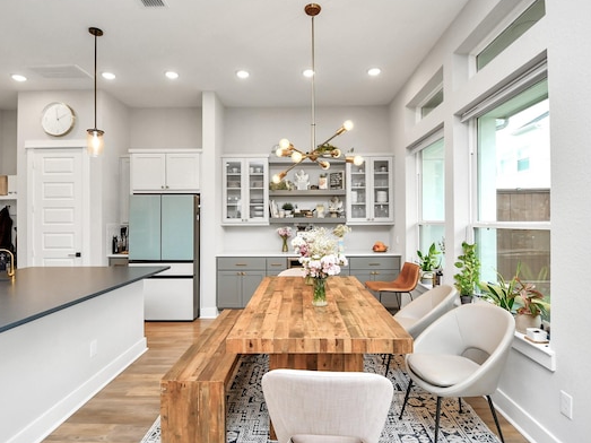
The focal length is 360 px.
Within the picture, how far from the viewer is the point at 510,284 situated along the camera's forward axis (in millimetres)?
2496

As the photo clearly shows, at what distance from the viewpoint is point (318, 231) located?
2423 mm

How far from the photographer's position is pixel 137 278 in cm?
300

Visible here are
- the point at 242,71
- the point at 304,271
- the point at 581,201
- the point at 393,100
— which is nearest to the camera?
the point at 581,201

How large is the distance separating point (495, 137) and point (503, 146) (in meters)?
0.16

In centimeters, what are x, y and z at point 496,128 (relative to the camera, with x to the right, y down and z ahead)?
(157, -73, 280)

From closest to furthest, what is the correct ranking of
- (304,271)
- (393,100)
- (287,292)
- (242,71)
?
1. (304,271)
2. (287,292)
3. (242,71)
4. (393,100)

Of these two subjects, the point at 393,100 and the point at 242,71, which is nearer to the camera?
the point at 242,71

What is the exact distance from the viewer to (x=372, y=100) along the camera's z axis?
5.27 m

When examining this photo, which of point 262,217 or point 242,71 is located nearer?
point 242,71

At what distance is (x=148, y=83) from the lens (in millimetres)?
4545

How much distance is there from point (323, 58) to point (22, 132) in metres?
4.09

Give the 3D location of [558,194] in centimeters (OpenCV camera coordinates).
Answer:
(142, -14, 193)

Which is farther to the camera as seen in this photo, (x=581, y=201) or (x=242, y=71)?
(x=242, y=71)

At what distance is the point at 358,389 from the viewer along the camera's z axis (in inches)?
49.4

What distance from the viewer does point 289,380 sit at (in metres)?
1.28

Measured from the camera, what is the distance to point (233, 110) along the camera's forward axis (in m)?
5.59

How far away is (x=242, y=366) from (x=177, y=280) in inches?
76.3

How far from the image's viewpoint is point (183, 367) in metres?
2.20

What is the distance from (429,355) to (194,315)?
3.36 meters

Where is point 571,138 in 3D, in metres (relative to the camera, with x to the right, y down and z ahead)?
(1.42, -0.43, 1.84)

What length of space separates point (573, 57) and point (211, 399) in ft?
8.59

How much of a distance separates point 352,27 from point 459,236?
2.15 meters
